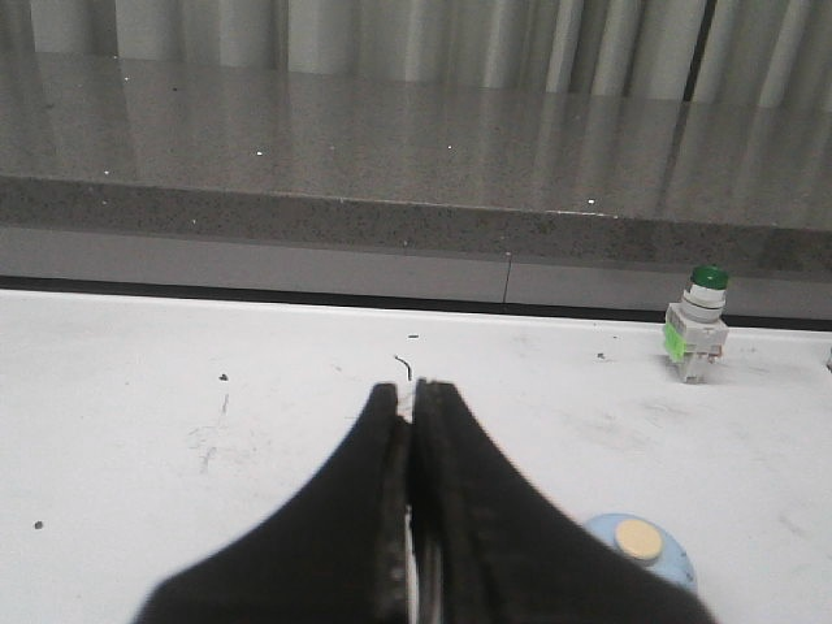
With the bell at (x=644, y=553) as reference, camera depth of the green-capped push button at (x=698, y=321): farther.
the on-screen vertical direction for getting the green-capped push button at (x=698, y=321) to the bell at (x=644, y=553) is down
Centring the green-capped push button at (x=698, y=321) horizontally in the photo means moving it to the left.
